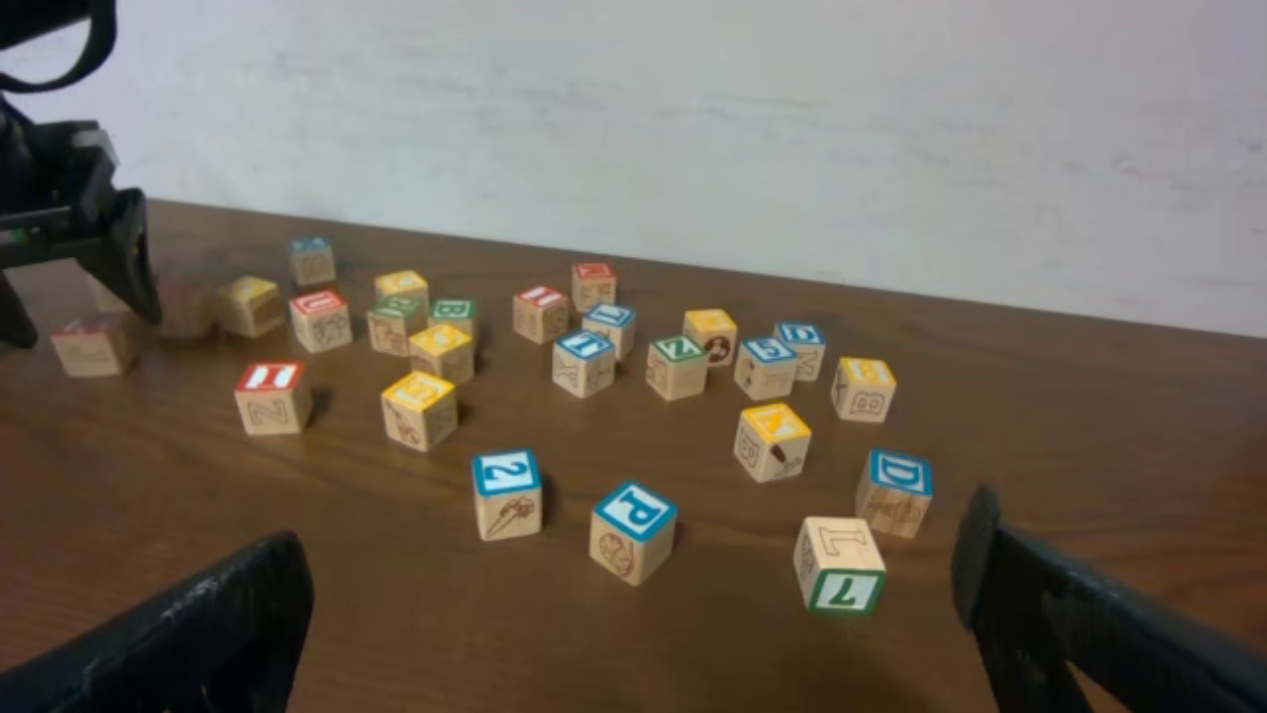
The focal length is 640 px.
relative to the block @ column 636, row 515, is the blue-faced cube @ column 895, row 484 left or right in the picture?
[A] right [B] left
Answer:
[A] right
Do you think the block @ column 636, row 515 is too wide for the gripper fingers if they open to 0.07 meters?
[A] No [B] Yes
Answer:
[A] No
